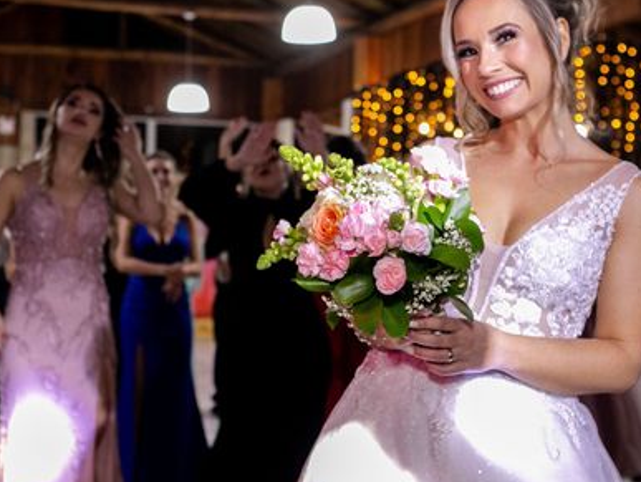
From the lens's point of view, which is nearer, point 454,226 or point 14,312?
point 454,226

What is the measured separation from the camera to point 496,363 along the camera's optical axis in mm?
1678

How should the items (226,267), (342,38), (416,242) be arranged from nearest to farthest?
1. (416,242)
2. (226,267)
3. (342,38)

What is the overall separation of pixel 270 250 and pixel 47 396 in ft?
8.19

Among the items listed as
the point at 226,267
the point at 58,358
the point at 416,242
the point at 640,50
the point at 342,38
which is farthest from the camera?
the point at 342,38

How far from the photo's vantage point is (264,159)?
437cm

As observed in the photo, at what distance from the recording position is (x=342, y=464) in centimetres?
171

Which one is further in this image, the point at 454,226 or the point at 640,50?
the point at 640,50

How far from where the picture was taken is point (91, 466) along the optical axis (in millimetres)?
4030

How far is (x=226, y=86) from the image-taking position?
19.9 m

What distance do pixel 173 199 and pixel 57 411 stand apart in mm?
2685

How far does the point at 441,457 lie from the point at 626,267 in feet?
1.38

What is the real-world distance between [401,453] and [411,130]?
12061 mm

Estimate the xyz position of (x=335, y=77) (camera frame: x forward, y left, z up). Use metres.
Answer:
(17.09, -0.22, 2.38)

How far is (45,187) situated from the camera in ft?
13.4

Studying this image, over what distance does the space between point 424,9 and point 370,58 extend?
1947 mm

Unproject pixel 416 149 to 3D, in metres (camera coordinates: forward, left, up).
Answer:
(1.73, -0.14, 0.13)

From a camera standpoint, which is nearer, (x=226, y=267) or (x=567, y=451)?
(x=567, y=451)

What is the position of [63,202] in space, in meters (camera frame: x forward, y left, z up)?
(4.10, 0.89, 0.13)

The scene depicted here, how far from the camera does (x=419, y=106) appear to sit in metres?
13.6

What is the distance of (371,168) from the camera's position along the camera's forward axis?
5.56 ft

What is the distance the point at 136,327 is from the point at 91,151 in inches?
70.9

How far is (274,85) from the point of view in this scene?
19.8 meters
